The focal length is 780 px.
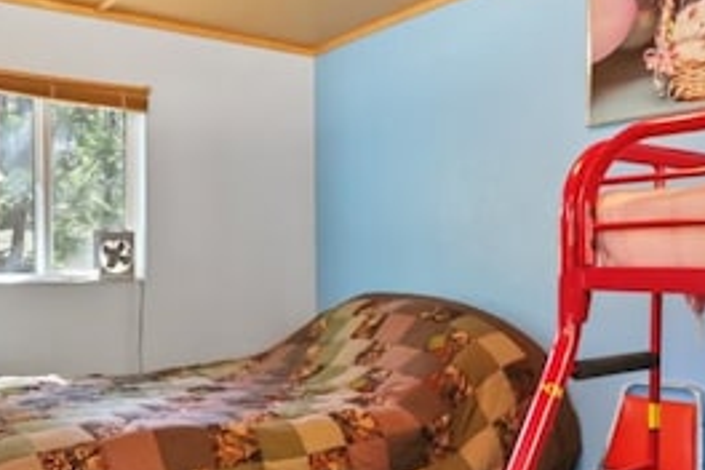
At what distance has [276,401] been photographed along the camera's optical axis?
2.48 meters

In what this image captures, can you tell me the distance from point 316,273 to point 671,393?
2027mm

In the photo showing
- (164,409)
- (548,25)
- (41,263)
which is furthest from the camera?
(41,263)

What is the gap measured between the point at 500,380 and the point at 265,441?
0.86 meters

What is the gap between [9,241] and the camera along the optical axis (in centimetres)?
322

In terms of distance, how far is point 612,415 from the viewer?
96.7 inches

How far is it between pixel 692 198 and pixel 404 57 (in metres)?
2.19

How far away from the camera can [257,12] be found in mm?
3387

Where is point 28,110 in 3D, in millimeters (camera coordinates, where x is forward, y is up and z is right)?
(3294, 507, -1342)

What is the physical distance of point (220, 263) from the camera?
12.0 ft

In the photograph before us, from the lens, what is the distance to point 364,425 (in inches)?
87.8

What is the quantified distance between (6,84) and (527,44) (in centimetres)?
201

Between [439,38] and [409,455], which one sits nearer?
[409,455]

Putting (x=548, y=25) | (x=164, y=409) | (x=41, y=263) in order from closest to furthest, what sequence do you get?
1. (x=164, y=409)
2. (x=548, y=25)
3. (x=41, y=263)

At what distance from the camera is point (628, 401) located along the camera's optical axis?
2367 mm

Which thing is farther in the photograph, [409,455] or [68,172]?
[68,172]

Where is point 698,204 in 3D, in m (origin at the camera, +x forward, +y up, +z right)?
(1.32, 0.05, 0.59)

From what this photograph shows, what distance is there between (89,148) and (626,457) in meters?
2.50

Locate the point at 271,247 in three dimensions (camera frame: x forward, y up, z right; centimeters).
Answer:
(380, -7, -39)

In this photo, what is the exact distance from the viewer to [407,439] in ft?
7.47

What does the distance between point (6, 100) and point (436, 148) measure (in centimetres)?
176

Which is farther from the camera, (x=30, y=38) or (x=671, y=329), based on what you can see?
(x=30, y=38)

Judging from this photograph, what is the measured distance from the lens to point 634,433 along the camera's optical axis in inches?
92.3
